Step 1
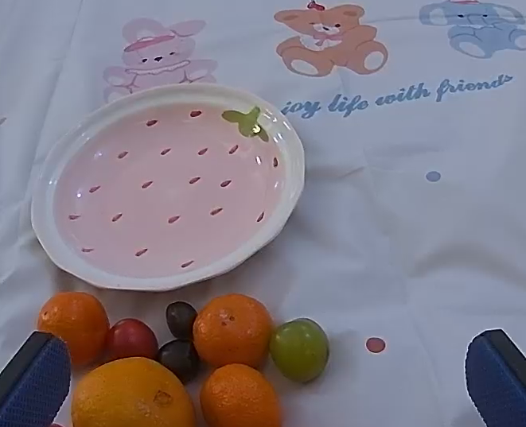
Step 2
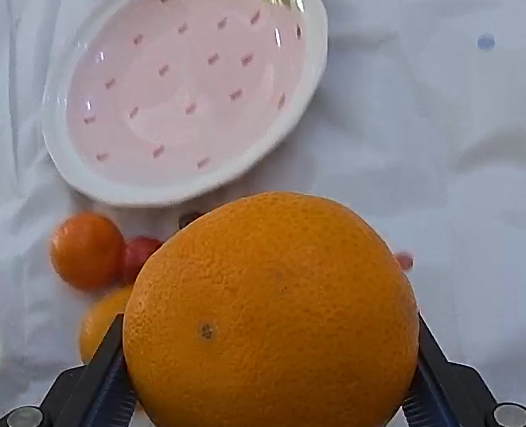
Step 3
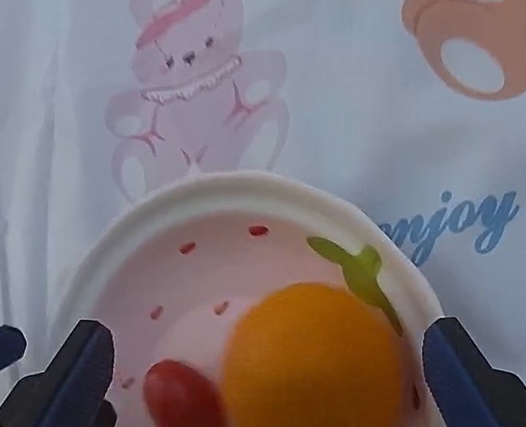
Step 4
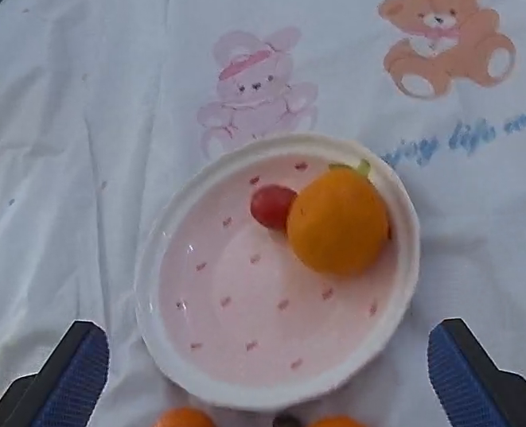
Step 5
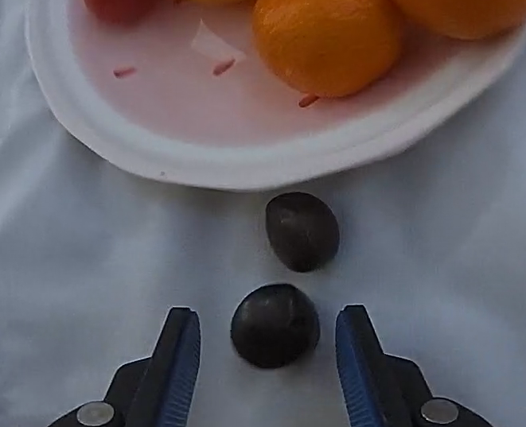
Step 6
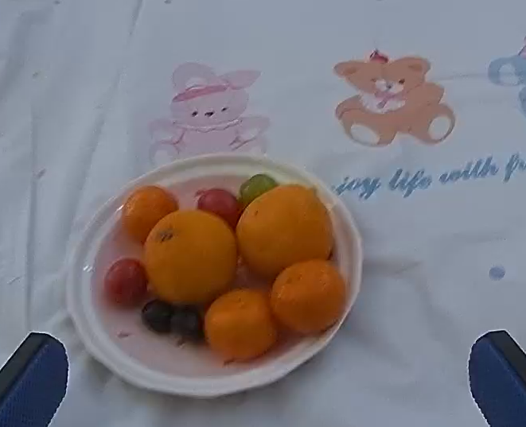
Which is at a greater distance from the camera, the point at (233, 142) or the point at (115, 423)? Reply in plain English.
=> The point at (233, 142) is more distant.
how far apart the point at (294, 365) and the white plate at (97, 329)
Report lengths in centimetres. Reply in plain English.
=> 12.7cm
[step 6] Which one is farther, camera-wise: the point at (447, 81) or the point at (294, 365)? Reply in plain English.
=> The point at (447, 81) sits farther back.
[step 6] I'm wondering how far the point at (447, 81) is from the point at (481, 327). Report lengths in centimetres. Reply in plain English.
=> They're about 25.4cm apart.
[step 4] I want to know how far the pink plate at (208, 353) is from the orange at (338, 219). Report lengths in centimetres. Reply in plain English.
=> It comes to 12.5cm.
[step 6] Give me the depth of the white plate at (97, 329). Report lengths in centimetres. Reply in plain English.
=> I'd say 29.4cm.
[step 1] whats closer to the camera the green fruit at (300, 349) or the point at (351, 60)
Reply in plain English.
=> The green fruit at (300, 349) is nearer.
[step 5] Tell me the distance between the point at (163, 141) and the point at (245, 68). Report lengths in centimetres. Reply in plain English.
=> I get 4.0cm.
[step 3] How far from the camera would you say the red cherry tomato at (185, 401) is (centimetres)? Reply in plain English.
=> It's about 18.1cm away.
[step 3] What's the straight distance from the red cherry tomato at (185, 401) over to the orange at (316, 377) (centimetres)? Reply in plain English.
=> It's about 7.4cm.
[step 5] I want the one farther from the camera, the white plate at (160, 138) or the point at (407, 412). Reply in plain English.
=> The farther one is the white plate at (160, 138).
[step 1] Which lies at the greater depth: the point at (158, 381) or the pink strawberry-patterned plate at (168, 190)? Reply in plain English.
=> The pink strawberry-patterned plate at (168, 190).
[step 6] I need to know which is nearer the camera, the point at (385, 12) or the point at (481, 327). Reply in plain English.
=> The point at (481, 327) is in front.
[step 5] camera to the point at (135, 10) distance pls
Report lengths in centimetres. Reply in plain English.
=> 16.8cm or so.
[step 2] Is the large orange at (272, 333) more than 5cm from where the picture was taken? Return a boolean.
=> True
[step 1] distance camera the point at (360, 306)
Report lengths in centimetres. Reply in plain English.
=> It's about 27.3cm away.
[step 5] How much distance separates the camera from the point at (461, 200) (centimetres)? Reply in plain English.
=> I'd say 12.3cm.
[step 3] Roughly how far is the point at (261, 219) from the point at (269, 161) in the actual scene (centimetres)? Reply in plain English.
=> Estimated: 2.9cm.
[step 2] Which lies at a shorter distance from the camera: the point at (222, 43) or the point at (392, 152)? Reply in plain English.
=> The point at (392, 152) is nearer.
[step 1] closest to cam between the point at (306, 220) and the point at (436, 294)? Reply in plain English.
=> The point at (436, 294) is the nearer one.
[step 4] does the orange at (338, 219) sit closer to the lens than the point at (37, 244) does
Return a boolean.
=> True
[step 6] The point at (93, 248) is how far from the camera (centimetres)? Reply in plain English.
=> It's about 34.1cm away.
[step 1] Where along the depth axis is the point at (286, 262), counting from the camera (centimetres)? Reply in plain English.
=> Depth: 29.9cm.
